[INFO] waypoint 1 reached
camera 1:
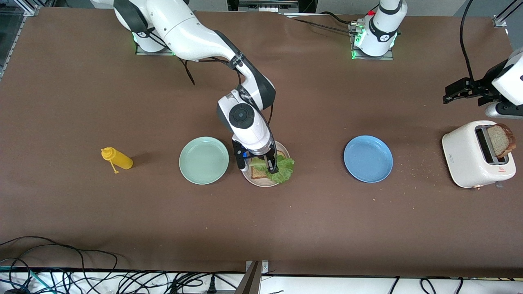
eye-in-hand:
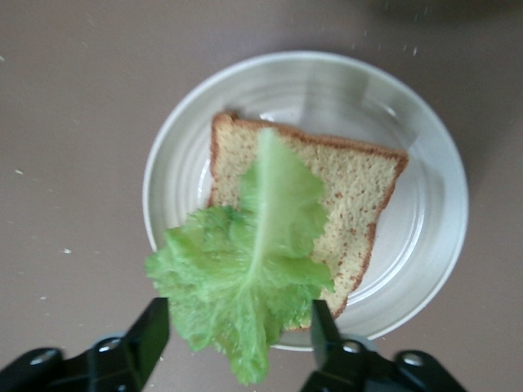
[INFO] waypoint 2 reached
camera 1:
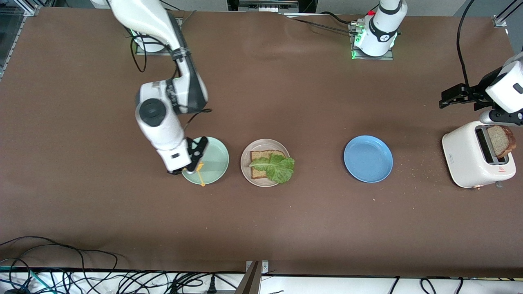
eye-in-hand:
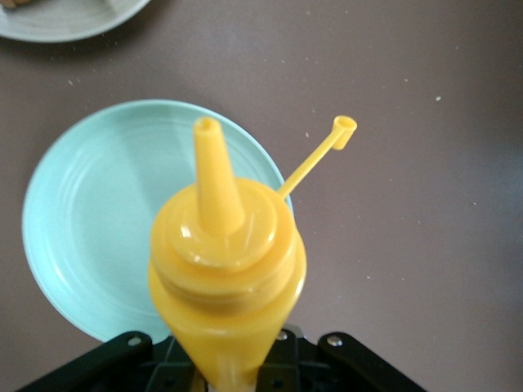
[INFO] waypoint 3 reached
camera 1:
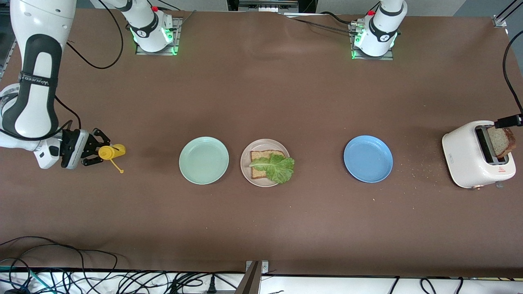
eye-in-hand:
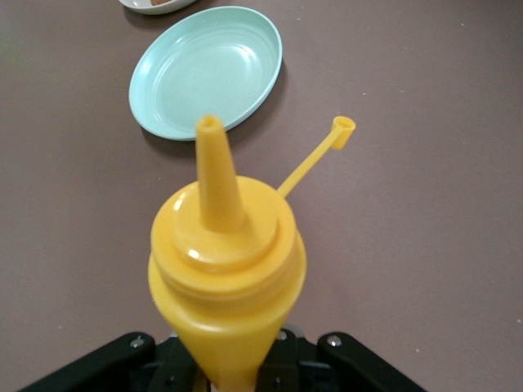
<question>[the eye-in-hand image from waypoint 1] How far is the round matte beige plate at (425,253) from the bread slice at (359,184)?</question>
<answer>2.6 inches</answer>
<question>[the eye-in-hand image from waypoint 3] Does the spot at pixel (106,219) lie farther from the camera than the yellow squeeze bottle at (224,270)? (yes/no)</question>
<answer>yes</answer>
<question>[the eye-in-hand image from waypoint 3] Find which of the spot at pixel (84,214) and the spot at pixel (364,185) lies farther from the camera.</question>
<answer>the spot at pixel (84,214)</answer>
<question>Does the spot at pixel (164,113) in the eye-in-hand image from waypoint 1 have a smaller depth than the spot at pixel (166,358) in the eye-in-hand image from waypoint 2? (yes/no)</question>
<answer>no</answer>
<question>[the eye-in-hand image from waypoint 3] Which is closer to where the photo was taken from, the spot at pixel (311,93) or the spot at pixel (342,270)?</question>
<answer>the spot at pixel (342,270)</answer>
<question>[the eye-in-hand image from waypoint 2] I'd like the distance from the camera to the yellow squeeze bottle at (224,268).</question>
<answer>4.1 inches</answer>
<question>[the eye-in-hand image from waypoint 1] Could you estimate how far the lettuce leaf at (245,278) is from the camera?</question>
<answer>7.5 inches</answer>
